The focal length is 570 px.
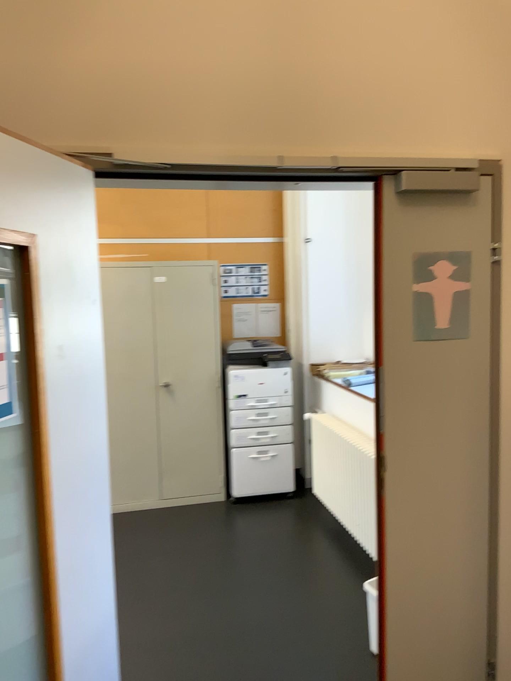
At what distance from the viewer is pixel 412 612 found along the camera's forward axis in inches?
78.9

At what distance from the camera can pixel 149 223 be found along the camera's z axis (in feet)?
15.5

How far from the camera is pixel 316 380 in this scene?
4469 mm

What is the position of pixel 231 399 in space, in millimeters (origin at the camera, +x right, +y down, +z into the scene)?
(-174, 502, 4324)

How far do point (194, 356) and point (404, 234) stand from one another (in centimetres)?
271

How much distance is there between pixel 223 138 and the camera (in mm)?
1756

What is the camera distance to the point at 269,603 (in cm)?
293

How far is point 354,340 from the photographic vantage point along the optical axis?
15.4 feet

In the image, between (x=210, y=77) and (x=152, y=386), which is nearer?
(x=210, y=77)

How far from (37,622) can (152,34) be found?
5.27ft

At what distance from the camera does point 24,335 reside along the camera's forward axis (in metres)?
1.25

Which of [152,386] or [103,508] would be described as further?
[152,386]

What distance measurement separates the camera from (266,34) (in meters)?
1.75

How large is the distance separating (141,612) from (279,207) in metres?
3.34

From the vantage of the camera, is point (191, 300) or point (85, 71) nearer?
point (85, 71)

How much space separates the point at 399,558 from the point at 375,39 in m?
1.74

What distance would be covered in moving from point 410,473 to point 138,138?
4.62 ft

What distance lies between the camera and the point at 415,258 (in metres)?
1.90

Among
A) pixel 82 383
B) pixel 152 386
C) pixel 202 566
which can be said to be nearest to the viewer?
pixel 82 383

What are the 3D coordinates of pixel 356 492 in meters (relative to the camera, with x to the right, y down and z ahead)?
(0.63, 0.98, 3.51)

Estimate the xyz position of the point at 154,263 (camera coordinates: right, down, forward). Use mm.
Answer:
(-780, -543, 4430)

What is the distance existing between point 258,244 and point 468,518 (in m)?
3.33

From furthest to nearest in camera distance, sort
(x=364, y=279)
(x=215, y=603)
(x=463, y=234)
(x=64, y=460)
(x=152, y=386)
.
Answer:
(x=364, y=279), (x=152, y=386), (x=215, y=603), (x=463, y=234), (x=64, y=460)
